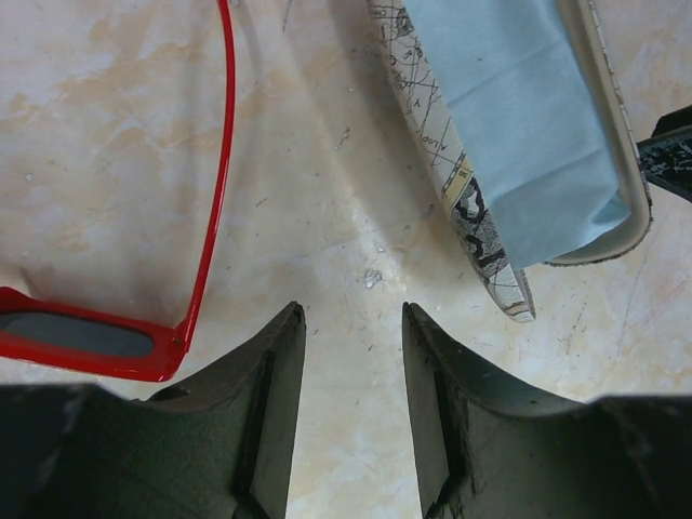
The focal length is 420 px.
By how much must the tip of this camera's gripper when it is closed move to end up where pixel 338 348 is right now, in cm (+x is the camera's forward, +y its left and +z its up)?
(5.0, 0.7, -2.3)

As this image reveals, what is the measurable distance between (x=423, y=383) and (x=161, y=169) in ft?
0.421

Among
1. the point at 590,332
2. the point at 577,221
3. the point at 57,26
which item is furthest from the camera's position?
the point at 590,332

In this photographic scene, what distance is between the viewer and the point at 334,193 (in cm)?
18.9

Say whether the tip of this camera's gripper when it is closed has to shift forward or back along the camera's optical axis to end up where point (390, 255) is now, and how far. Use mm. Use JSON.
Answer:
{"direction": "forward", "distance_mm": 52}

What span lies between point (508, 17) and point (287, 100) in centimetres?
9.8

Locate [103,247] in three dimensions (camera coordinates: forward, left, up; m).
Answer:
(0.163, 0.097, 0.005)

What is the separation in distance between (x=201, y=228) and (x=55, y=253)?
5.4 cm

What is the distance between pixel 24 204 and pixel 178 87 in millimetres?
72

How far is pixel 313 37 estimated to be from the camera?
17.7 centimetres

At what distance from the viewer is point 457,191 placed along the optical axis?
15.1 centimetres

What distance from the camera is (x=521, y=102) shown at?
0.611 ft

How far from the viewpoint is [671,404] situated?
1.30 inches

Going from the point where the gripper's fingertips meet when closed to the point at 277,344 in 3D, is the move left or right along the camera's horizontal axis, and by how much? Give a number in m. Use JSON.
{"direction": "left", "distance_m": 0.019}

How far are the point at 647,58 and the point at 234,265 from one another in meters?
0.250

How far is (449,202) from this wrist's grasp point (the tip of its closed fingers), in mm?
54

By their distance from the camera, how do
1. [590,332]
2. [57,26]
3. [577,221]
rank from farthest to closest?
[590,332] → [577,221] → [57,26]

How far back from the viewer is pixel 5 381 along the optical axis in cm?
15.9

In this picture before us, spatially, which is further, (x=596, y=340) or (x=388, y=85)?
(x=596, y=340)

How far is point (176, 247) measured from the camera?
0.171 metres

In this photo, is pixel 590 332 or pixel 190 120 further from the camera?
pixel 590 332

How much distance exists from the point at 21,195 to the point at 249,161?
8.3 cm

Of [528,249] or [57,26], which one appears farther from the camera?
[528,249]

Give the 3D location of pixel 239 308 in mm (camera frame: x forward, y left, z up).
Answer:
(182, 48, -21)

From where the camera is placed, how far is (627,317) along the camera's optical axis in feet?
0.835

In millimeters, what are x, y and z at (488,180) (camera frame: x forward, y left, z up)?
(198, -64, 38)

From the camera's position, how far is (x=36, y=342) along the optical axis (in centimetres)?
12.8
